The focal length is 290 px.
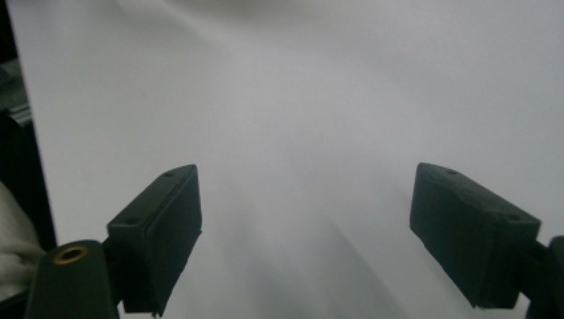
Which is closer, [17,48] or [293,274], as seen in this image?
[293,274]

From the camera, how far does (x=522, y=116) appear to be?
0.528ft

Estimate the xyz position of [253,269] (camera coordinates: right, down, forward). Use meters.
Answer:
(-0.012, 0.047, 0.124)

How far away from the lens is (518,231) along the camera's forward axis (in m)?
0.061

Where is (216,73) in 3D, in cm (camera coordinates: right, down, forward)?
(-4.3, -5.6, 18.9)

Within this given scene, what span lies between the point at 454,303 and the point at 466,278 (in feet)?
0.184

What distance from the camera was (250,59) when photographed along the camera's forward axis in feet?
0.640

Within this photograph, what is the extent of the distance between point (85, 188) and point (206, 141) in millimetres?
66

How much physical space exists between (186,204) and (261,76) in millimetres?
122

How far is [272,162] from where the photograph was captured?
15.2 centimetres

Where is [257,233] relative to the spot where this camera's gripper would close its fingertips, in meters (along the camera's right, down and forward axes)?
(-0.020, 0.027, 0.020)

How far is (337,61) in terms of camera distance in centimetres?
19.0

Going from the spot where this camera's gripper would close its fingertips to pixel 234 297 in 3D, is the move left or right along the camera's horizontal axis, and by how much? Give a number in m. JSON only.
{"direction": "left", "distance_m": 0.028}

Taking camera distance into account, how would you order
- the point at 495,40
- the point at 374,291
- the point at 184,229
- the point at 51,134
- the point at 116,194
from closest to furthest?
the point at 184,229, the point at 374,291, the point at 116,194, the point at 51,134, the point at 495,40

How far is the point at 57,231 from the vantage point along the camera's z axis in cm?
13.7

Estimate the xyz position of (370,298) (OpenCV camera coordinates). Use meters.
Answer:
(0.036, 0.056, 0.116)

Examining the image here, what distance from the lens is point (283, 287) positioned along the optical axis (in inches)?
4.72

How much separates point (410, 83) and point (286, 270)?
13.4 cm

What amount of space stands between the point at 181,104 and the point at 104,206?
0.234ft

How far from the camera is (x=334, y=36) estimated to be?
0.204m

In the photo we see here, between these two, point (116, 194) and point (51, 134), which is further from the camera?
point (51, 134)

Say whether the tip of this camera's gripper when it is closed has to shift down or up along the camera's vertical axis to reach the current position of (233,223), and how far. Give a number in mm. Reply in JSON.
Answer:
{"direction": "down", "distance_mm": 24}

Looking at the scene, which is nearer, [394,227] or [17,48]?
[394,227]

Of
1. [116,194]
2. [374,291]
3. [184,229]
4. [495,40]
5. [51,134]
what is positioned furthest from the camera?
[495,40]

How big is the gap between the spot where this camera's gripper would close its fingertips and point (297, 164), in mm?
38

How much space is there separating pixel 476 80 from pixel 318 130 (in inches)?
4.18

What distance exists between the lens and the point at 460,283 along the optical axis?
7.3 centimetres
